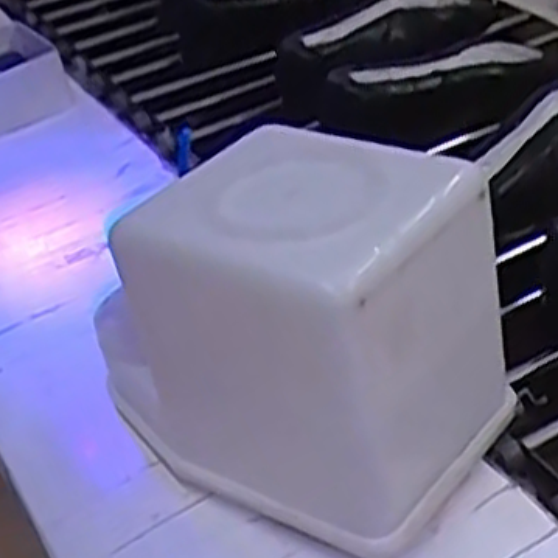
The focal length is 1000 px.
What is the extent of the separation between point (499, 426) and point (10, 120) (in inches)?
26.82

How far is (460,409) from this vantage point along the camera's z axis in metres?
0.51

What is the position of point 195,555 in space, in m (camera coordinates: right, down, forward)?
(-0.046, 0.152, 0.546)

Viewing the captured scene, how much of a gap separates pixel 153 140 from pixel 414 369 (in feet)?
1.83

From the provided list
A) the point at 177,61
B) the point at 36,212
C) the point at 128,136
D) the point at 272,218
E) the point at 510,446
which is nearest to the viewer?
the point at 272,218

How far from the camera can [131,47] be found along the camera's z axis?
42.75 inches

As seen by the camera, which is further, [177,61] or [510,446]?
[177,61]

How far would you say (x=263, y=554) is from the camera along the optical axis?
533 millimetres

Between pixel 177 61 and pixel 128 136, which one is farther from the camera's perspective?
pixel 177 61

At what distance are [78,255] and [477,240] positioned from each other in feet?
1.33

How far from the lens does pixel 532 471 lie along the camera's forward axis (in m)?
0.59

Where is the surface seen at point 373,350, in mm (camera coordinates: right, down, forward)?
(42, 32, 441)

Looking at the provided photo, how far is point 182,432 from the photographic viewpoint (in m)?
0.59

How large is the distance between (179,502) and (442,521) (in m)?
0.15

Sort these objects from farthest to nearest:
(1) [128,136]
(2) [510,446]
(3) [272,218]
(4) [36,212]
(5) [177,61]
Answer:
1. (5) [177,61]
2. (1) [128,136]
3. (4) [36,212]
4. (2) [510,446]
5. (3) [272,218]

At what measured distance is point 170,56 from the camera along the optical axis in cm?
108.0

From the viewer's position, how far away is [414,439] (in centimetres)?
48.6

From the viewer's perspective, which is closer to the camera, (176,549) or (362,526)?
(362,526)

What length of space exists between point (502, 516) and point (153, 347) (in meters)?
0.22

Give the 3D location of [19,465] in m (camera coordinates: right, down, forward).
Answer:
(-0.161, 0.117, 0.640)

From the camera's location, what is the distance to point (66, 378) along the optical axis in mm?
678

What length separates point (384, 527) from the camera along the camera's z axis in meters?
0.49

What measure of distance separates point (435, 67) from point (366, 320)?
47.8cm
